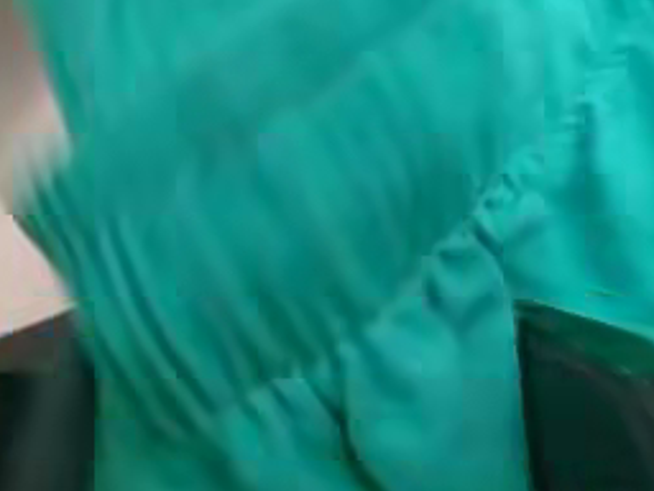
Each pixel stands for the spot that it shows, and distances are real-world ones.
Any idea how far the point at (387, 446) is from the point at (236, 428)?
14 millimetres.
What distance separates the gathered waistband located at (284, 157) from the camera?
92 millimetres.
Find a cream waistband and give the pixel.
I don't see any cream waistband in this image.
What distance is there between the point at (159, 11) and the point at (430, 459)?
51 millimetres.
